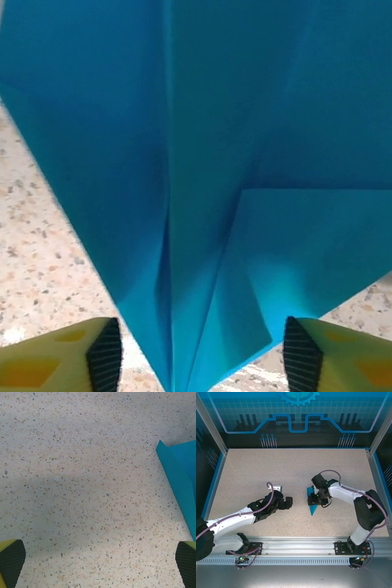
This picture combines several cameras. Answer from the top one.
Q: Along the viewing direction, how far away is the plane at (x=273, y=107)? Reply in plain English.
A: The distance from the camera to the plane at (x=273, y=107) is 3.7 inches.
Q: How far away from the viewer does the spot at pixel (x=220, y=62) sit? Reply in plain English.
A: Relative to the camera, the spot at pixel (x=220, y=62) sits at a depth of 3.4 inches.
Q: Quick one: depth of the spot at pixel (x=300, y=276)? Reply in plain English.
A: The distance from the camera to the spot at pixel (x=300, y=276) is 4.0 inches.
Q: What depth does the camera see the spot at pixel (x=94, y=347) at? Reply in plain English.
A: The range from the camera to the spot at pixel (x=94, y=347) is 2.9 inches.
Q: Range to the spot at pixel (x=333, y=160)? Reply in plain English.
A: The spot at pixel (x=333, y=160) appears at a camera distance of 3.7 inches.
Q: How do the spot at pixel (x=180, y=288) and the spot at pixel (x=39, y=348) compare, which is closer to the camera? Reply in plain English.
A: Out of the spot at pixel (x=180, y=288) and the spot at pixel (x=39, y=348), closest to the camera is the spot at pixel (x=39, y=348).
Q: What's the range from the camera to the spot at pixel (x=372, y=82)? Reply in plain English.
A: The z-distance from the camera to the spot at pixel (x=372, y=82) is 3.4 inches.
